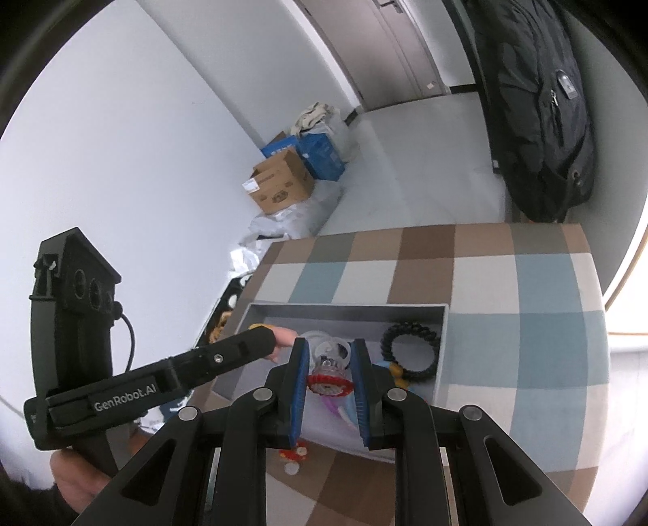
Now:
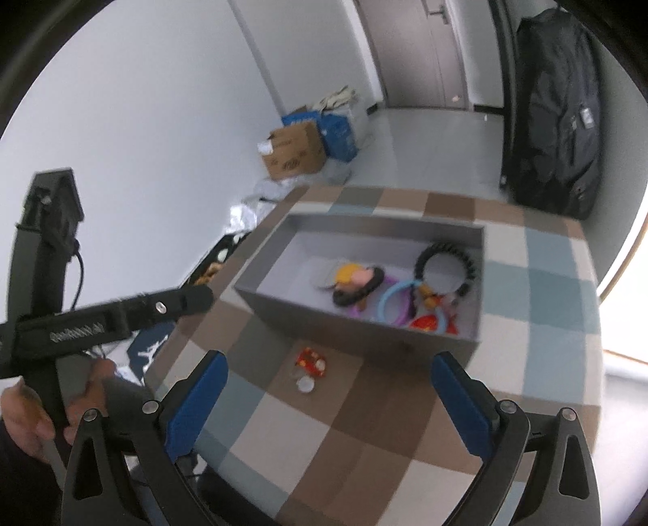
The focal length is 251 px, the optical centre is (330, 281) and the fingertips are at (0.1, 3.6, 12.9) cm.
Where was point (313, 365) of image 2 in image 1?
[295, 452]
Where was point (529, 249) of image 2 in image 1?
[521, 284]
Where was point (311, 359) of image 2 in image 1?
[292, 448]
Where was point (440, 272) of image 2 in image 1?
[411, 343]
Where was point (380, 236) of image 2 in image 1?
[343, 319]
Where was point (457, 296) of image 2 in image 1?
[424, 380]
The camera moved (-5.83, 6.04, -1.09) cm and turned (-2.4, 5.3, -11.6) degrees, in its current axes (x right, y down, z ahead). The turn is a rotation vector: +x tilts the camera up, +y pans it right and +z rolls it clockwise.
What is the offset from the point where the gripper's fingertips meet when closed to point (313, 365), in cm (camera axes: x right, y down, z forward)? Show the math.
Match in image 1: (295, 452)
Lens distortion: too large to triangulate
Depth ~ 17.9 cm
Right of the camera ~ -1.2 cm
Down from the camera ~ 6.2 cm
Offset = (right, down, depth) - fingertips = (-1.2, 6.2, 17.9) - (0.1, 3.6, 12.9) = (-1.3, 2.6, 5.0) cm
Between the fingers? no
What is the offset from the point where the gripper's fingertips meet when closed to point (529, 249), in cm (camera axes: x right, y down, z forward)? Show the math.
Match in image 1: (521, 284)
Lens distortion: too large to triangulate
Depth ~ 19.4 cm
Right of the camera ~ 20.4 cm
Down from the camera ~ -3.3 cm
Offset = (right, down, depth) - fingertips = (20.4, -3.3, 19.4) - (0.1, 3.6, 12.9) = (20.3, -6.9, 6.5) cm
Between the fingers? no
